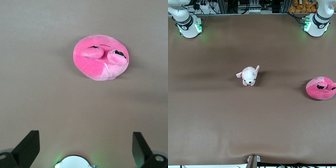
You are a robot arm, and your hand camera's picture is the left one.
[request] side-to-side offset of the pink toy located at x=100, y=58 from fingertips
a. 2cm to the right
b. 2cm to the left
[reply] a.
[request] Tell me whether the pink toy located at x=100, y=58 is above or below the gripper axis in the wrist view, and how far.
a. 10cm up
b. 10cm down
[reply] a.
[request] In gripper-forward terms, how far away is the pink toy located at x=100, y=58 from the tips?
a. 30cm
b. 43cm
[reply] a.
